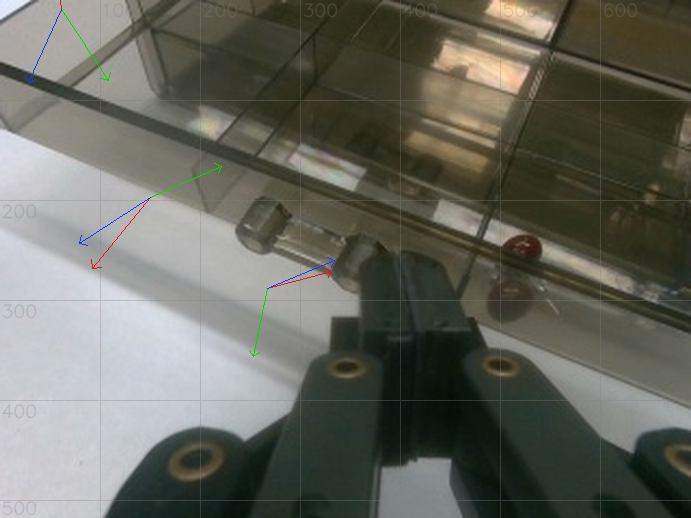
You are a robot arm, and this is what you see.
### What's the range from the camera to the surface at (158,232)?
Estimated at 172 millimetres.

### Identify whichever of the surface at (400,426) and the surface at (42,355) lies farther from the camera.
The surface at (42,355) lies farther out.

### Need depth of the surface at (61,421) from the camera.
It's about 131 millimetres away.

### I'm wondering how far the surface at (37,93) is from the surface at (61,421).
That's roughly 87 millimetres.

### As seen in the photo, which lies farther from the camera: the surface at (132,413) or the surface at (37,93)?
The farther one is the surface at (132,413).

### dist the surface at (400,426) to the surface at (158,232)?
I get 127 millimetres.

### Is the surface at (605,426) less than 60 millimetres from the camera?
nope

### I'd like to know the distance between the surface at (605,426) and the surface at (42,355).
Around 166 millimetres, point to point.

